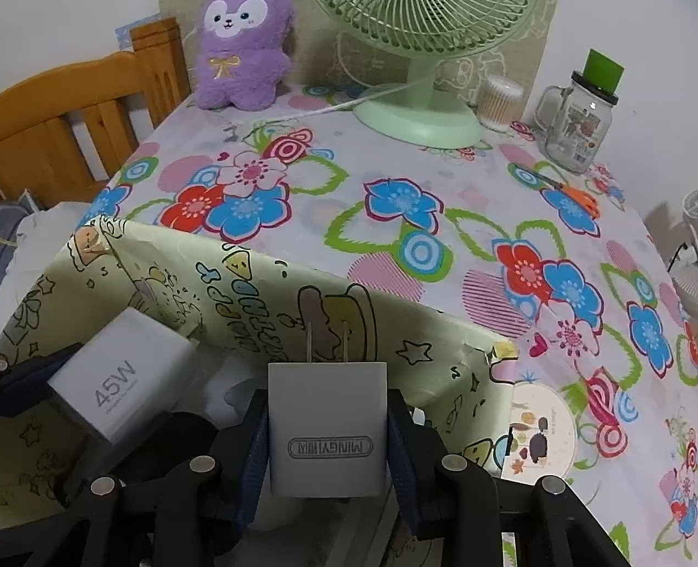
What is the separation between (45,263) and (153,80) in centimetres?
32.1

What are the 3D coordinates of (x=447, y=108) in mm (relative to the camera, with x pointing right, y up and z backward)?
(134, 235, -396)

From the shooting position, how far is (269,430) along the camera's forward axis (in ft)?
0.318

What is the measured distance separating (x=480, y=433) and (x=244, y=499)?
0.071 meters

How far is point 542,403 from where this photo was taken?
183 mm

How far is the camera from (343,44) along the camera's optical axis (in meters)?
0.411

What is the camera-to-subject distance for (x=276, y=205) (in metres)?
0.278

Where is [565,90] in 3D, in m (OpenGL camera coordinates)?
(0.295, 0.268, -0.331)

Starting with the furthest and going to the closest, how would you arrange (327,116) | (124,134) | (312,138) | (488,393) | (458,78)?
1. (124,134)
2. (458,78)
3. (327,116)
4. (312,138)
5. (488,393)

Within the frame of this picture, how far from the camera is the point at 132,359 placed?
4.35 inches

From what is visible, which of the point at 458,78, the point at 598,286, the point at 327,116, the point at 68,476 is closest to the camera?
the point at 68,476

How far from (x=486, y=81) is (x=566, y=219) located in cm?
23.2

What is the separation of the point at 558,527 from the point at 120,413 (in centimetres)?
13.6

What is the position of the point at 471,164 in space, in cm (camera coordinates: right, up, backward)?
(14.1, 13.8, -35.1)

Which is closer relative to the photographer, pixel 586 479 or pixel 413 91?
pixel 586 479

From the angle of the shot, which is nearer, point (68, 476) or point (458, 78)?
point (68, 476)

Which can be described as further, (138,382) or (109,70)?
(109,70)

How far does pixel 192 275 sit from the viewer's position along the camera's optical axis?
12.7 centimetres

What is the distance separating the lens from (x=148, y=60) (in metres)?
0.366

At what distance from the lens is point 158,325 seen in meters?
0.127

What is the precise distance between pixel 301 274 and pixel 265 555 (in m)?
0.138

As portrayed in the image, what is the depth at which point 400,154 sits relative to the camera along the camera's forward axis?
1.131 feet

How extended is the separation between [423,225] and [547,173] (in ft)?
0.794
